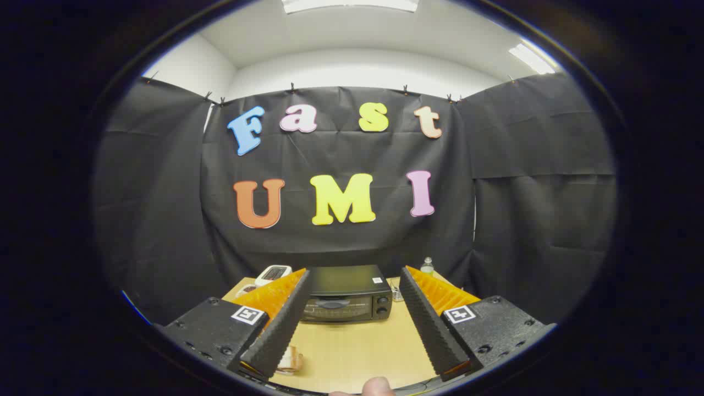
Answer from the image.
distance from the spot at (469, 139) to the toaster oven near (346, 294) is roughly 1347 millimetres
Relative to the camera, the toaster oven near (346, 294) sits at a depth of 511 millimetres.
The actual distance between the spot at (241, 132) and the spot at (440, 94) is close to 1509 millimetres.
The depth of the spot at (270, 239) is 913 millimetres.
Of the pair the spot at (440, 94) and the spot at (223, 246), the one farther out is the spot at (440, 94).
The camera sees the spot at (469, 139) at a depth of 1044 millimetres.
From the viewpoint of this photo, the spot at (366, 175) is 1027 millimetres away.
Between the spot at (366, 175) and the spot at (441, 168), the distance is 504 millimetres.
